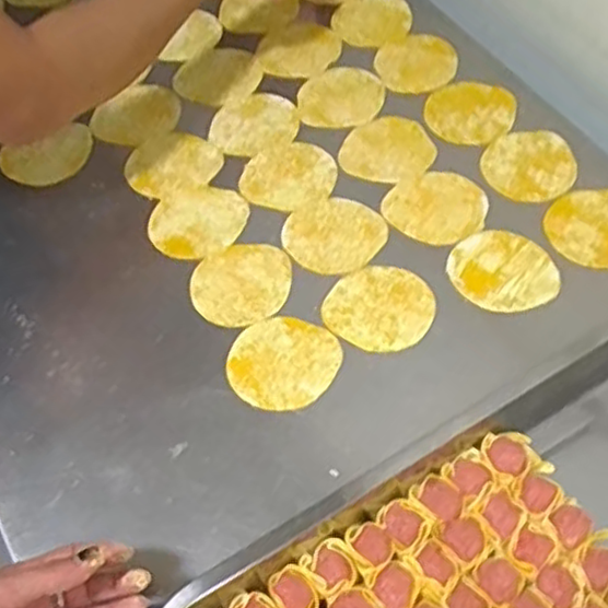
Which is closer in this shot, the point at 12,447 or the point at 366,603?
the point at 366,603

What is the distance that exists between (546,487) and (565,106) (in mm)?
425

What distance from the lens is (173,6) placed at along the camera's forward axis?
63.7cm

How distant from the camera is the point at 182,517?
1.710 feet

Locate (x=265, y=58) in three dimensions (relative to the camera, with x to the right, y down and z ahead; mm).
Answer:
(-40, -246, 776)

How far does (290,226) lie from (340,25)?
26.5 centimetres

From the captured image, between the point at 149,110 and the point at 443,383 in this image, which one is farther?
the point at 149,110

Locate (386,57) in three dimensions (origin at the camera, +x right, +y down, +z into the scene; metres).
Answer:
(0.082, -0.246, 0.775)

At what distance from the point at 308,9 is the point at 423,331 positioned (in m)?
0.430

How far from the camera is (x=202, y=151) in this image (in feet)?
2.328

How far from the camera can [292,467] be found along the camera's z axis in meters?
0.538

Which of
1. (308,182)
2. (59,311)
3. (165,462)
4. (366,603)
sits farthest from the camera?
(308,182)

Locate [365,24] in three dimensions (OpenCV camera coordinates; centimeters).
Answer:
(6.3, -28.7, 79.9)

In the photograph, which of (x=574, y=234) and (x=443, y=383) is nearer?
(x=443, y=383)

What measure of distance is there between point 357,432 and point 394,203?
0.222 m

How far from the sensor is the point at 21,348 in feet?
1.977

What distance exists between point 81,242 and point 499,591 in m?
0.449

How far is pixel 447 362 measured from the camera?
580mm

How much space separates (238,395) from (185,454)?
6.1cm

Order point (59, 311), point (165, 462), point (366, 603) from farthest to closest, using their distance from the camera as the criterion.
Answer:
1. point (59, 311)
2. point (165, 462)
3. point (366, 603)

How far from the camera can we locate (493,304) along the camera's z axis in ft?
2.010

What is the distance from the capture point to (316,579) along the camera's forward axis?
46.4 cm

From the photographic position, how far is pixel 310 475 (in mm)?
534
